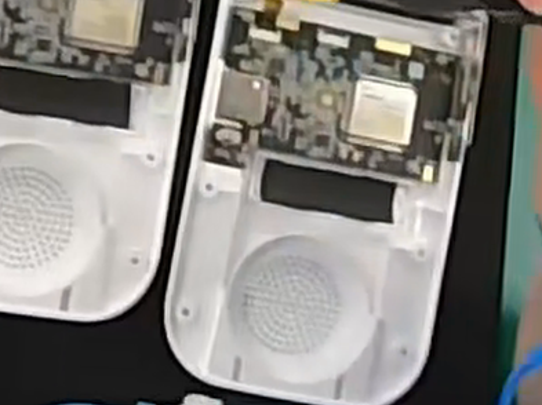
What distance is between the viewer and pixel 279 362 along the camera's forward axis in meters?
0.391

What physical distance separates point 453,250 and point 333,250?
0.042 m

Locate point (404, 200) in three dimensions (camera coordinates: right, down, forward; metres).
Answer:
(0.048, -0.001, 0.402)

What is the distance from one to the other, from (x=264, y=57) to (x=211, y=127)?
33 millimetres

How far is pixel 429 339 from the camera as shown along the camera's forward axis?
0.395 meters

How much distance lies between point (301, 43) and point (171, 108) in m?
0.054

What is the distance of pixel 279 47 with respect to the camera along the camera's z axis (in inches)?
15.45

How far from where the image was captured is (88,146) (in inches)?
14.84

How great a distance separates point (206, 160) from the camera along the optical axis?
384 mm

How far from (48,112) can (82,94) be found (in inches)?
0.52

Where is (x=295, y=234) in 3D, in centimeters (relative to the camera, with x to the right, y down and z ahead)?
(0.9, 1.2, 39.8)

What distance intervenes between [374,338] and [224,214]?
0.229ft

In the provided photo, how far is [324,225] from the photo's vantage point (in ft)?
1.310

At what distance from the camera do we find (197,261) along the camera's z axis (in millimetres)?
380

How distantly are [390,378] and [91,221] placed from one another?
0.393 ft

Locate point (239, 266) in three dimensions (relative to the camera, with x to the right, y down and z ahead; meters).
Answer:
(-0.011, 0.023, 0.387)

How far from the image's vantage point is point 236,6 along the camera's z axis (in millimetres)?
389

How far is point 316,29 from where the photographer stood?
15.57 inches
